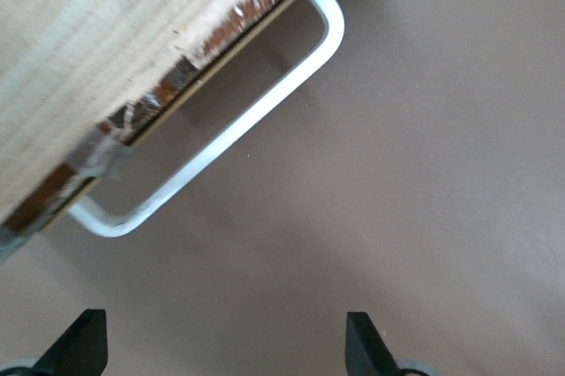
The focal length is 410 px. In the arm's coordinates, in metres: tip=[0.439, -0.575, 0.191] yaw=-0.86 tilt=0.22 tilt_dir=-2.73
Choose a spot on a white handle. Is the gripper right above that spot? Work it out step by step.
White handle: at (164, 192)
Going straight down, the gripper lands at: (255, 177)
Error right in the picture ≈ -0.040 m
Error up in the picture ≈ 0.035 m (measured in the arm's xy plane; from this camera angle, the point appears below the landing spot)
Picture right, in the arm's axes = (cos(yaw), sin(yaw)) = (cos(-0.86), sin(-0.86)) = (0.652, -0.758)
Picture up, in the arm's axes = (-sin(yaw), cos(yaw)) = (0.758, 0.652)
Move = error right * picture right + error up * picture up = -0.040 * (0.652, -0.758) + 0.035 * (0.758, 0.652) = (0.000, 0.053) m
Target = tip + move = (0.439, -0.575) + (0.000, 0.053) = (0.439, -0.522) m
Distance to move = sqrt(0.000^2 + 0.053^2) = 0.053 m
Lined up (within 0.02 m)? 0.053 >= 0.02, so no
